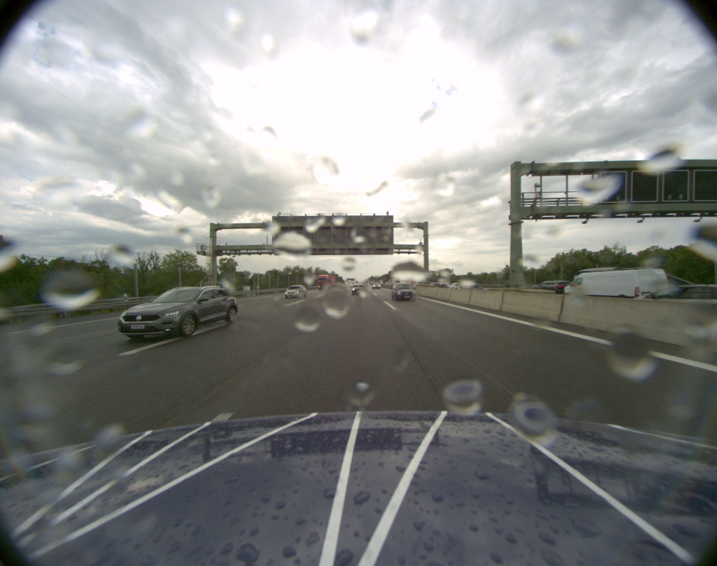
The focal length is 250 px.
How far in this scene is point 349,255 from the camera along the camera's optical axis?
36.6m

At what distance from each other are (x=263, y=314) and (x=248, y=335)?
5840mm

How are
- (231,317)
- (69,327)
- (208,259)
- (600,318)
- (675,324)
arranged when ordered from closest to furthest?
(675,324)
(600,318)
(231,317)
(69,327)
(208,259)

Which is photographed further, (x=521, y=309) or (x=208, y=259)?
(x=208, y=259)

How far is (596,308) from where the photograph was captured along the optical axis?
719 centimetres

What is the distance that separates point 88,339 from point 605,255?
4149 inches

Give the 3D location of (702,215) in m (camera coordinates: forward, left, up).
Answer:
(15.89, -21.64, 4.40)

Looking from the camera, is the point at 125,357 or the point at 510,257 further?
the point at 510,257

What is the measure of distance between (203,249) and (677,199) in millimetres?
43684

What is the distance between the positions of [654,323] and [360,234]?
103ft

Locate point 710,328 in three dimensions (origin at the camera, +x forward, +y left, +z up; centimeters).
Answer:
(482, -671, -82)

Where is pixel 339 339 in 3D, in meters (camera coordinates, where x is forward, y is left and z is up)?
(7.41, 0.61, -1.57)

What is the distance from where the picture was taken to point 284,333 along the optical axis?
8661 millimetres

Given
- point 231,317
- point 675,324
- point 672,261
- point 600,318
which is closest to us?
point 675,324

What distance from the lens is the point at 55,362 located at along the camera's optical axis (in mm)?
5915

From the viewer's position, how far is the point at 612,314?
672cm

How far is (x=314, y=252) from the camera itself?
116ft

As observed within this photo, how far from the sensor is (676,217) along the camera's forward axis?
16.0m

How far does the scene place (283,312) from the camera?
14.7 metres

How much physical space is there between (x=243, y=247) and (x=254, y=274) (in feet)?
49.5

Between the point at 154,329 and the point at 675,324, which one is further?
the point at 154,329

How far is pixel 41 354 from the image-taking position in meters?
6.61

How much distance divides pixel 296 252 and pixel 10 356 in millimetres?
29549
